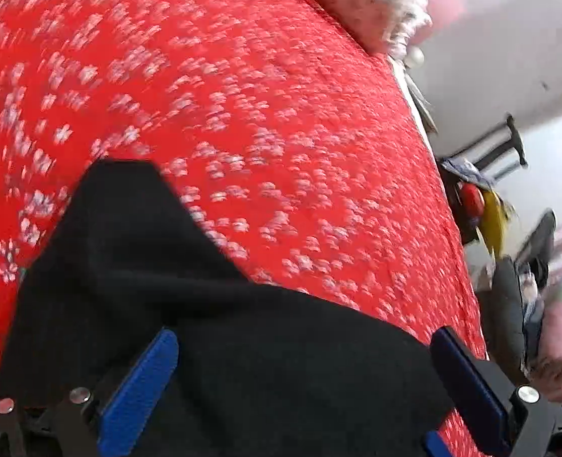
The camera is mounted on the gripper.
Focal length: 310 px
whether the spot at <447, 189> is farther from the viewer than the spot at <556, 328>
Yep.
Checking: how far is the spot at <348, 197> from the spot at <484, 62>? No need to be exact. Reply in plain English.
My estimate is 207 centimetres.
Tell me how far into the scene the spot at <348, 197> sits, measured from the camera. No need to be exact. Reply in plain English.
Close to 34 centimetres.
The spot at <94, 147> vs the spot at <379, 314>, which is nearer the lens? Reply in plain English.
The spot at <94, 147>, it seems.
